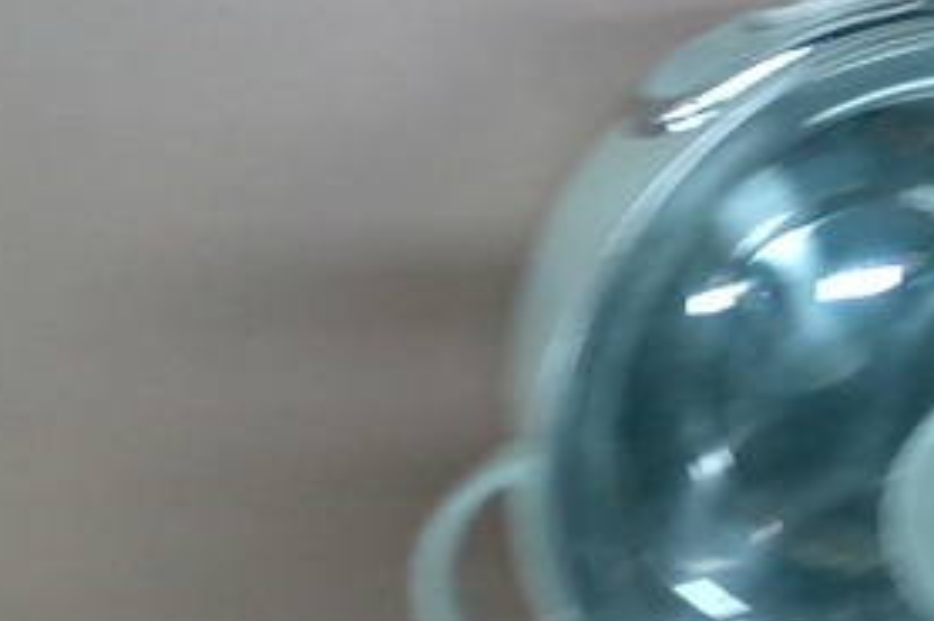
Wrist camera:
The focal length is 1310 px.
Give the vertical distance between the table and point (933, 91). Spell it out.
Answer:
twelve centimetres
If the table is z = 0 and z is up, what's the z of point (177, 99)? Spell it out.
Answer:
zero centimetres
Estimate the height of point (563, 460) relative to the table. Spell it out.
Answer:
thirteen centimetres
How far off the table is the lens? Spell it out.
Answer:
forty-six centimetres
